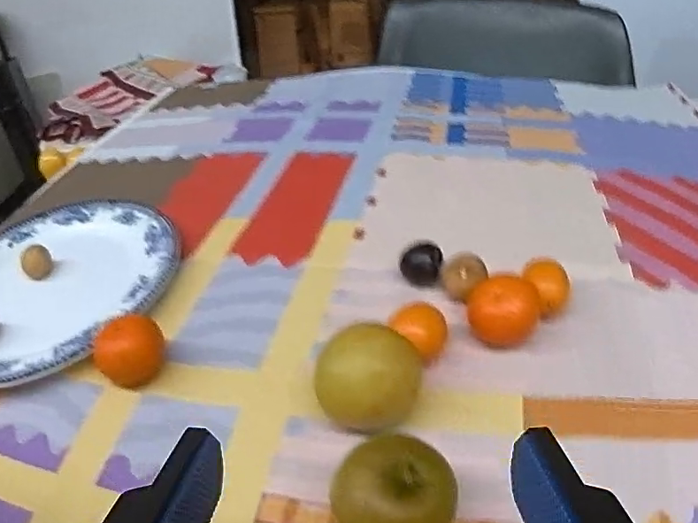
Q: Which would the camera see as farther away: the large green fruit at x=370, y=368 or the small orange at x=502, y=304?
A: As for the large green fruit at x=370, y=368 and the small orange at x=502, y=304, the farther away is the small orange.
Q: Edge to edge, how wide is the small orange at x=502, y=304?
A: The small orange at x=502, y=304 measures 3.9 cm across.
Q: How far apart are the small orange at x=502, y=304 and the large green fruit at x=370, y=368 in real space, point to point?
A: The distance separating the small orange at x=502, y=304 and the large green fruit at x=370, y=368 is roughly 8.4 cm.
